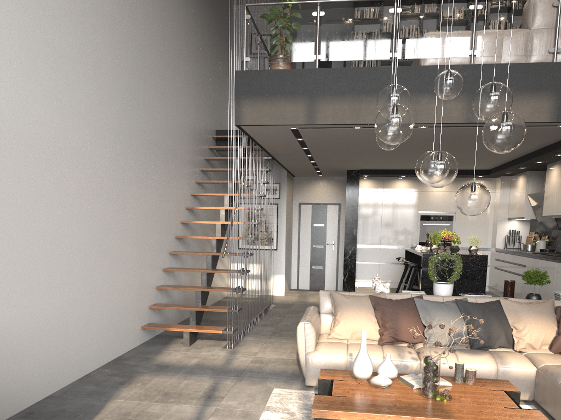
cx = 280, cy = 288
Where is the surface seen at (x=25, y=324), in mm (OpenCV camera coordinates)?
(-2039, 289, 3834)

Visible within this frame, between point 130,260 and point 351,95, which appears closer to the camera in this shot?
point 351,95

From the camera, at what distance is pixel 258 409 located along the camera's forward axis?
12.9ft

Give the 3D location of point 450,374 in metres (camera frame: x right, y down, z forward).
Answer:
(1.50, 0.77, 4.23)

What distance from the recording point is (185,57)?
23.5 ft

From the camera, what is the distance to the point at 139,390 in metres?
4.35

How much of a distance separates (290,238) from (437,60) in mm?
6105

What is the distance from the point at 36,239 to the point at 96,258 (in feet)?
3.09

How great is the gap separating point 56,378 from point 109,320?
3.42 ft

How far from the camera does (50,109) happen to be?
13.3 feet

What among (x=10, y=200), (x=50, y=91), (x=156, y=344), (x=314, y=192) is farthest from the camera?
(x=314, y=192)

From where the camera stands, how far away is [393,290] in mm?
9748

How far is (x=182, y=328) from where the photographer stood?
5.91 metres

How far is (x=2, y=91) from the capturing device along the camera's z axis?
349 centimetres

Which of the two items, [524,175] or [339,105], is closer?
[339,105]

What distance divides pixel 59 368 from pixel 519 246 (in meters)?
8.47

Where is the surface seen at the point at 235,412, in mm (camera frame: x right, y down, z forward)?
(-367, 1009, 3890)

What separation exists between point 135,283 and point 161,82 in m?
2.74

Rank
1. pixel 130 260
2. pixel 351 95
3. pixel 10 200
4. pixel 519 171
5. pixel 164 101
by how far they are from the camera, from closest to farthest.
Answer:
1. pixel 10 200
2. pixel 351 95
3. pixel 130 260
4. pixel 164 101
5. pixel 519 171

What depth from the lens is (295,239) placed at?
37.4ft

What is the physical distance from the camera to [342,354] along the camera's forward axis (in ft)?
14.4

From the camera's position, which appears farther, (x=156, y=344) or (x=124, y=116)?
(x=156, y=344)

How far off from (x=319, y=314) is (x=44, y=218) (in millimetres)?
2807
